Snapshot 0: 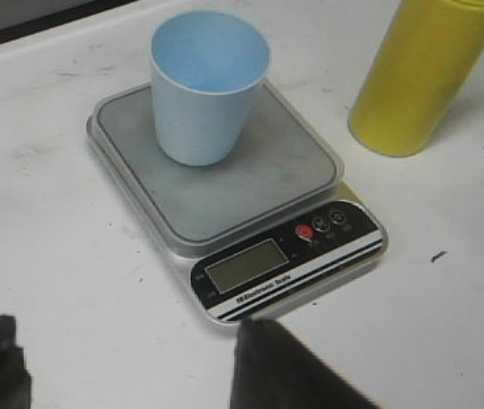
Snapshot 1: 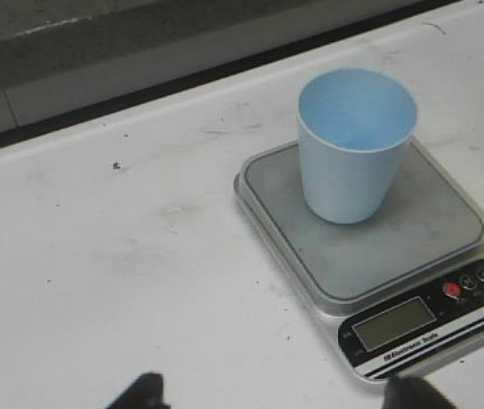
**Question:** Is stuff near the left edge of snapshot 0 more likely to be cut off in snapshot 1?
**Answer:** no

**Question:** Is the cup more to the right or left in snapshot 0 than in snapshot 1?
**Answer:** left

